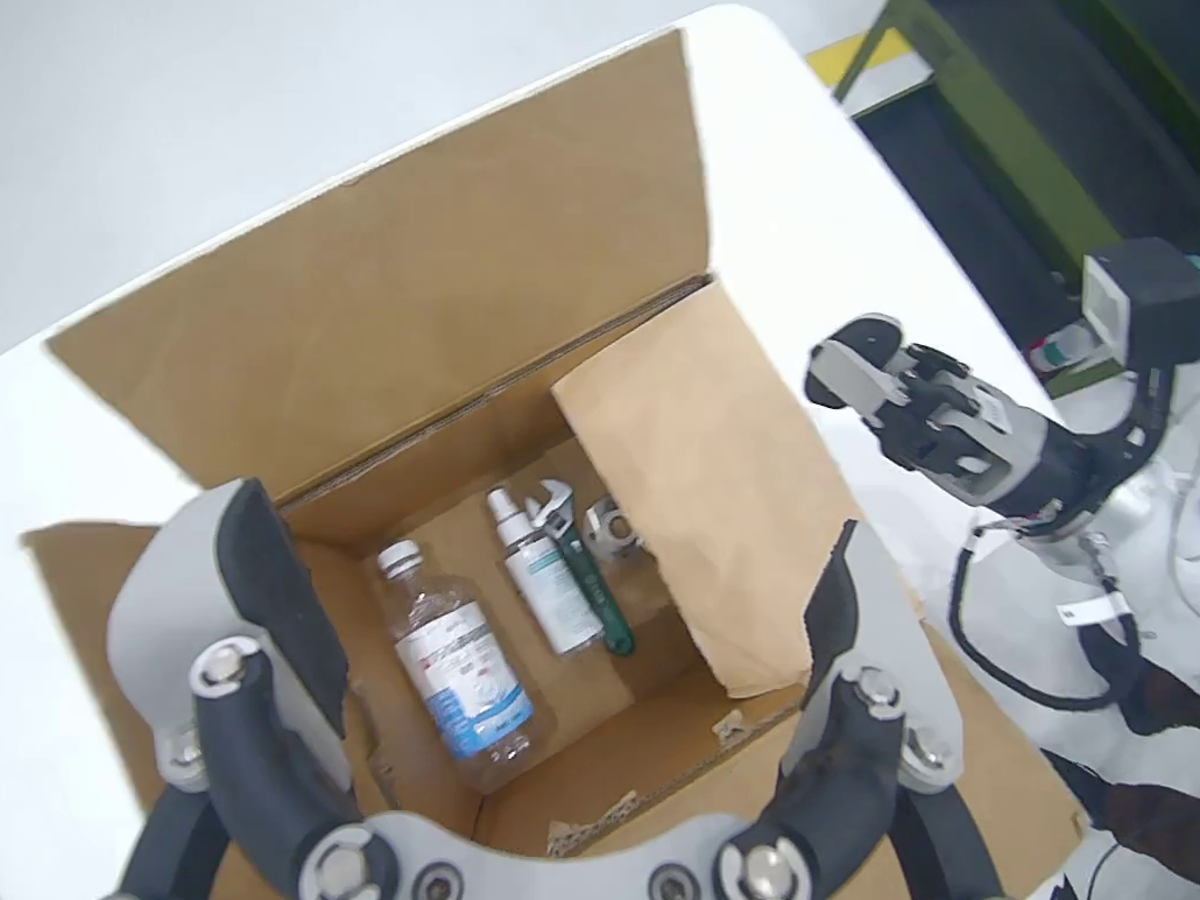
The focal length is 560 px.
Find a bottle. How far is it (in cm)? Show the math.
Position in the image: (475, 700)
Opposite edges: (413, 682), (495, 640)
Apparent size = sqrt((495 - 413)^2 + (682 - 640)^2) = 92 px
Physical size: about 6.2 cm
Depth = focal length * physical size / apparent size = 560 * 6.2 / 92 = 37.7 cm
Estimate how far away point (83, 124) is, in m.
1.172
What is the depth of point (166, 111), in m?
1.188
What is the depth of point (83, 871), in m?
0.381
